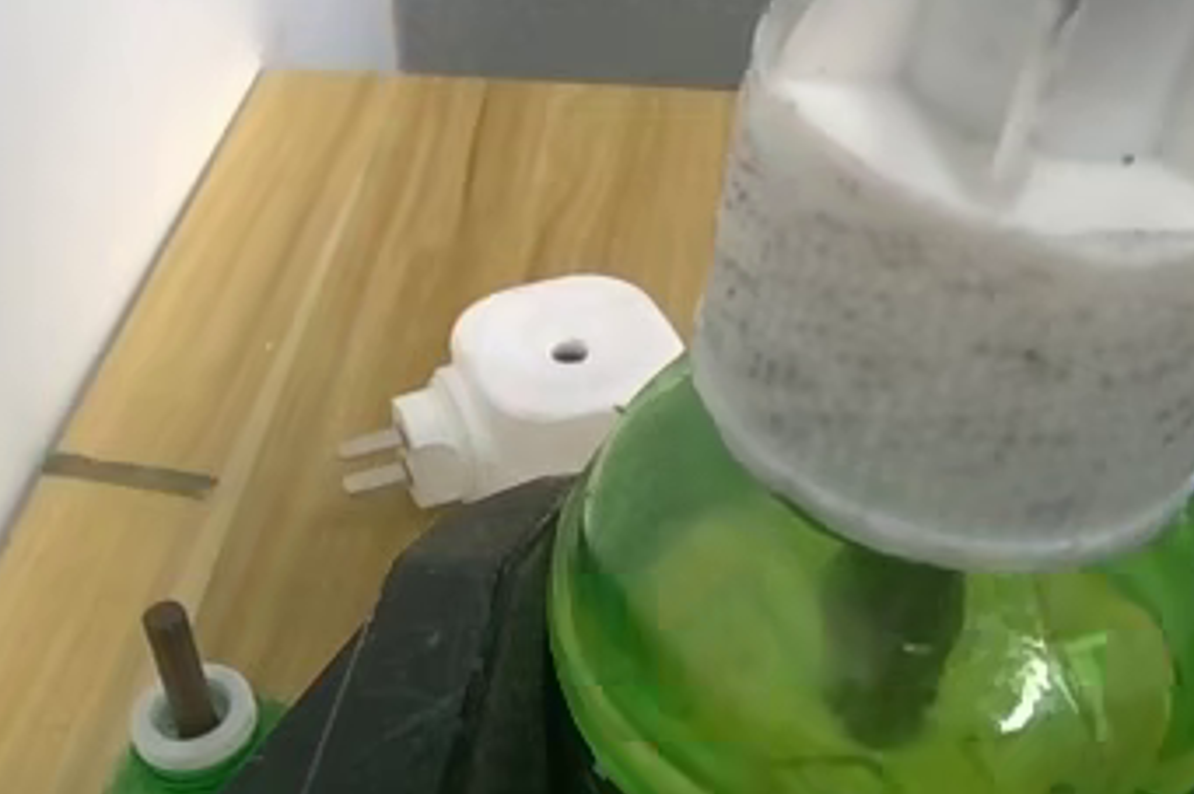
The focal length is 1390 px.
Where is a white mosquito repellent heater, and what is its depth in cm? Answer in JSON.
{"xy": [551, 376], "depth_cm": 33.9}
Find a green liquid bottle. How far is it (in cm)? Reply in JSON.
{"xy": [898, 792], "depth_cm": 6.6}
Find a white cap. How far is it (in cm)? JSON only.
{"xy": [1003, 285], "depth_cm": 5.5}
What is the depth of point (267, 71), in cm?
51.6
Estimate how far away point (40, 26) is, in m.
0.349
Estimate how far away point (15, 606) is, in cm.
32.1
